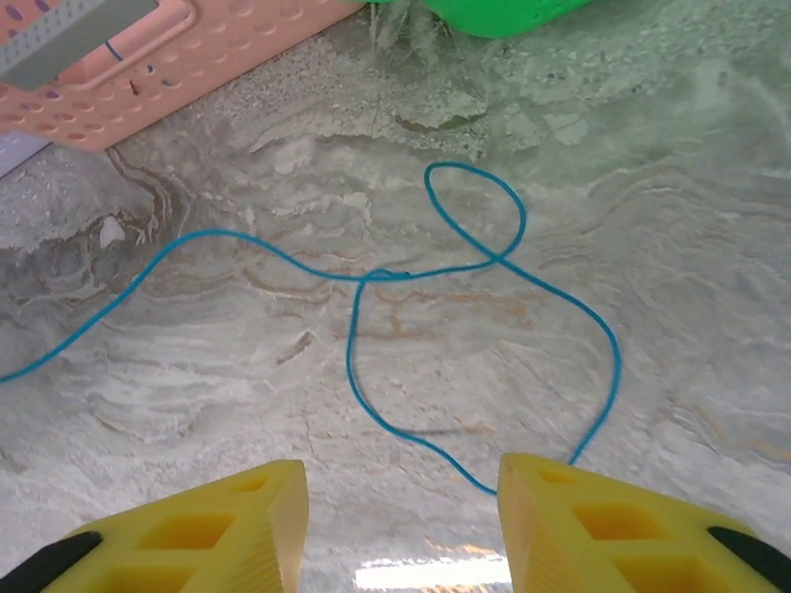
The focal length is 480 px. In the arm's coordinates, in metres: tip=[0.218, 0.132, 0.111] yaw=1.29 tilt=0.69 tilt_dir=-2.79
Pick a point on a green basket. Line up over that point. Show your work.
Green basket: at (492, 19)
Where the gripper would land: (516, 411)
Offset right in the picture ≈ 0.004 m
Offset up in the picture ≈ 0.141 m
Picture right, in the arm's axes = (cos(yaw), sin(yaw)) = (cos(1.29), sin(1.29)) = (0.277, 0.961)
Picture up, in the arm's axes = (-sin(yaw), cos(yaw)) = (-0.961, 0.277)
Move = offset right × picture right + offset up × picture up = 0.004 × (0.277, 0.961) + 0.141 × (-0.961, 0.277) = (-0.134, 0.043) m
Goal = tip + move = (0.218, 0.132) + (-0.134, 0.043) = (0.084, 0.175) m
Length of the move = √((-0.134)² + 0.043²) = 0.141 m
Lined up to begin with (within 0.02 m)? 0.141 ≥ 0.02, so no
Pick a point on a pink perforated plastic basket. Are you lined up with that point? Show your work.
Pink perforated plastic basket: at (190, 46)
Where the gripper would land: (516, 411)
Offset right in the picture ≈ -0.125 m
Offset up in the picture ≈ 0.159 m
Picture right, in the arm's axes = (cos(yaw), sin(yaw)) = (cos(1.29), sin(1.29)) = (0.277, 0.961)
Picture up, in the arm's axes = (-sin(yaw), cos(yaw)) = (-0.961, 0.277)
Move = offset right × picture right + offset up × picture up = -0.125 × (0.277, 0.961) + 0.159 × (-0.961, 0.277) = (-0.187, -0.076) m
Goal = tip + move = (0.218, 0.132) + (-0.187, -0.076) = (0.031, 0.056) m
Length of the move = √((-0.187)² + (-0.076)²) = 0.202 m
Lined up (within 0.02 m)? 0.202 ≥ 0.02, so no
